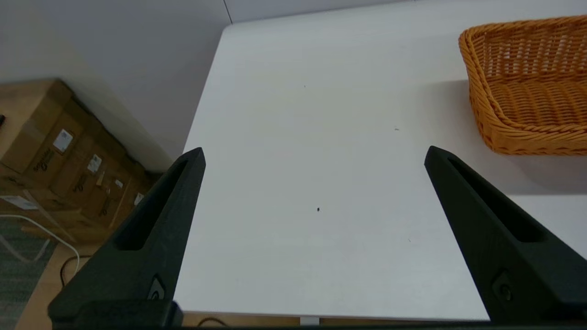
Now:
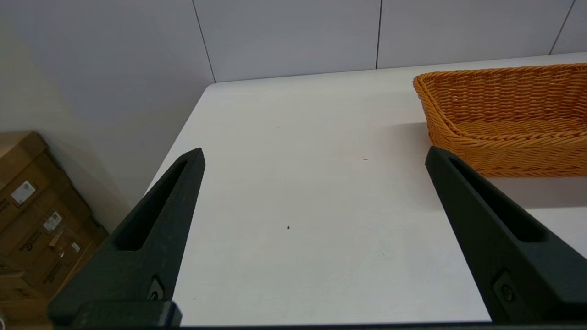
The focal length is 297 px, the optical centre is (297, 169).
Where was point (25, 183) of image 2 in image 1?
[63, 131]
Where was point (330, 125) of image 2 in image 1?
[360, 83]
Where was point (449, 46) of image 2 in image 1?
out of view
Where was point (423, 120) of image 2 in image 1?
[466, 80]
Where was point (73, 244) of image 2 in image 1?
[116, 181]
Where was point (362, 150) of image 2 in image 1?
[394, 117]
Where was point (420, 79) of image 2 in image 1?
[468, 35]
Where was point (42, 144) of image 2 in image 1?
[68, 91]
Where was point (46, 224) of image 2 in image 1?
[89, 167]
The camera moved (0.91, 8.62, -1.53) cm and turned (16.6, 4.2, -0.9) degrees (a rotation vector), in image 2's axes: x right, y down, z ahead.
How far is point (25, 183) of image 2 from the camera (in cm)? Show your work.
Match in image 1: (63, 131)
Lens distortion: small
Without the rotation = (63, 131) rotated by (-16.6, -4.2, 0.9) degrees = (25, 214)
Parallax in y = 214 - 183 = 31 px
Pixels from centre = 214 - 169 = 45 px
Depth = (focal length * move down - pixels from centre * move ahead) / parallax = (297 * 8.62 - 45 * (-1.53)) / 31 = (2560.14 - (-68.85)) / 31 = 2628.99 / 31 = 84.8 cm
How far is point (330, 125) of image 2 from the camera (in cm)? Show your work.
Match in image 1: (360, 83)
Lens distortion: small
Without the rotation = (360, 83) rotated by (-16.6, -4.2, 0.9) degrees = (336, 173)
Parallax in y = 173 - 125 = 48 px
Pixels from centre = 173 - 169 = 4 px
Depth = (focal length * move down - pixels from centre * move ahead) / parallax = (297 * 8.62 - 4 * (-1.53)) / 48 = (2560.14 - (-6.12)) / 48 = 2566.26 / 48 = 53.5 cm
